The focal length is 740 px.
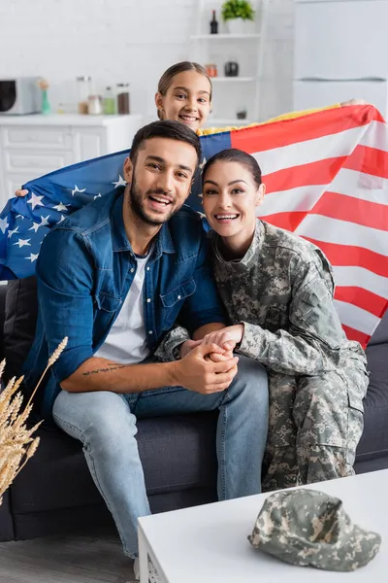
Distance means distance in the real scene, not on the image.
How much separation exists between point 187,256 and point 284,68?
11.0 feet

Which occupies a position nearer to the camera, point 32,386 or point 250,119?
point 32,386

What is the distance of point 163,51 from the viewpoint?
17.4ft

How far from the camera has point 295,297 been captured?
2.04 meters

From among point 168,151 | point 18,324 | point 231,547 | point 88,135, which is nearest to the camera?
point 231,547

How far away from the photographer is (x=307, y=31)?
4.48 metres

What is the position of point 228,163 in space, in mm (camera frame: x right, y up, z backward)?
(95, 352, -2047)

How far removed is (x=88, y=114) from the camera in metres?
5.34

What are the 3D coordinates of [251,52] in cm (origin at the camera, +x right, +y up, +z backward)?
(40, 164, -512)

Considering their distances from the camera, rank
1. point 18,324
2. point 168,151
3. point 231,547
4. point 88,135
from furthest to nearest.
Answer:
point 88,135
point 18,324
point 168,151
point 231,547

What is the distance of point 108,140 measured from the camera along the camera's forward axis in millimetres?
4980

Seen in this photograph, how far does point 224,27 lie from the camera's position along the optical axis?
16.7ft

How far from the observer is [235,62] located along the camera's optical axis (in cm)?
508

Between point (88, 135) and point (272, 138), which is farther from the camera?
point (88, 135)

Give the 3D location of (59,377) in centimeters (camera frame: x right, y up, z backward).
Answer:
(-35, -22, -191)

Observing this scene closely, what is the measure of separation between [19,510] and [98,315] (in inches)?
21.7

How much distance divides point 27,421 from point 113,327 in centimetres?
36

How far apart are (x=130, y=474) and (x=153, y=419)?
279 millimetres

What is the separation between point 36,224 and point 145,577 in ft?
3.80

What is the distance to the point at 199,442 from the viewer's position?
2.00m

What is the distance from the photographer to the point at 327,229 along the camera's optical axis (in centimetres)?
246

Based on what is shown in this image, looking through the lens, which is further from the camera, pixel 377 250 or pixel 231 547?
pixel 377 250

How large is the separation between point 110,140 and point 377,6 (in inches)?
74.4
